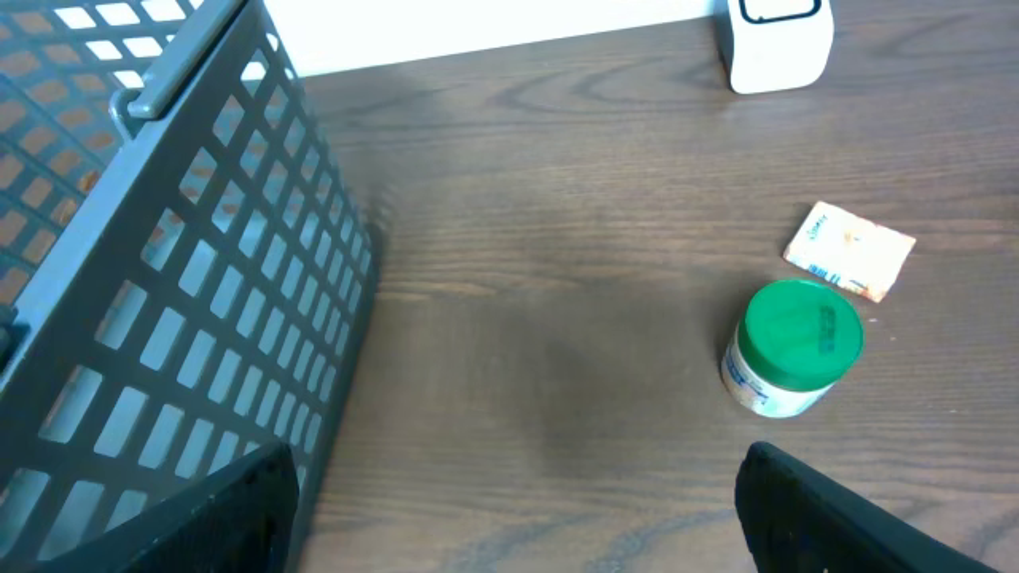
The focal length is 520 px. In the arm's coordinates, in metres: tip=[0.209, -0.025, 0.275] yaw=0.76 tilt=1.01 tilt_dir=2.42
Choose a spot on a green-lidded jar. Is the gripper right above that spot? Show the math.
Green-lidded jar: pixel (793, 349)
Spot straight below the gripper: (575, 566)
Error right in the picture ≈ 0.138 m
Error up in the picture ≈ 0.107 m
Picture right, in the arm's axes = (cos(yaw), sin(yaw)) = (cos(0.76), sin(0.76)) = (0.725, 0.689)
Picture up, in the arm's axes = (-sin(yaw), cos(yaw)) = (-0.689, 0.725)
Move = error right × picture right + error up × picture up = 0.138 × (0.725, 0.689) + 0.107 × (-0.689, 0.725) = (0.026, 0.173) m
Target = tip + move = (0.209, -0.025) + (0.026, 0.173) = (0.235, 0.148) m
Distance to move = √(0.026² + 0.173²) = 0.175 m
Lined up (within 0.02 m)? 0.175 ≥ 0.02, so no
